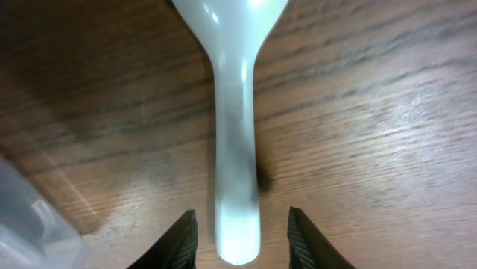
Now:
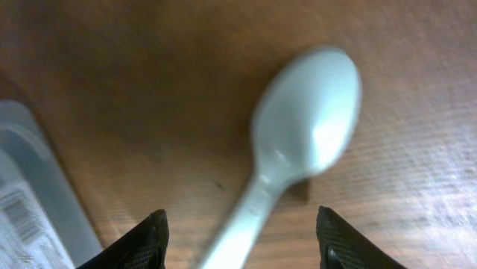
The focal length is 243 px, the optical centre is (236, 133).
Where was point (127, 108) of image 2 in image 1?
out of view
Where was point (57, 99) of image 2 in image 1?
out of view
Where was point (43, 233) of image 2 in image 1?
out of view
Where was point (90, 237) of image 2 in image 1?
out of view
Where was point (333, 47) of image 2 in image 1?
out of view
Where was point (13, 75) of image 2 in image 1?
out of view
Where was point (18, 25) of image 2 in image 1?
out of view
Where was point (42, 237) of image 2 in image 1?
out of view
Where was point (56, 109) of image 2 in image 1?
out of view
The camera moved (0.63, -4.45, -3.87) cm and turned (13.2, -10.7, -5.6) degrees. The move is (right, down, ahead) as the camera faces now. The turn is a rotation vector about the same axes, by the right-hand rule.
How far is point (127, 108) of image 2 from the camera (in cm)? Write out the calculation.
Match in image 1: out of view, so can't triangulate
Estimated depth ≈ 11.9 cm
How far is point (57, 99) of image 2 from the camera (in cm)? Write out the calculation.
Match in image 1: out of view, so can't triangulate
Estimated depth ≈ 12.9 cm
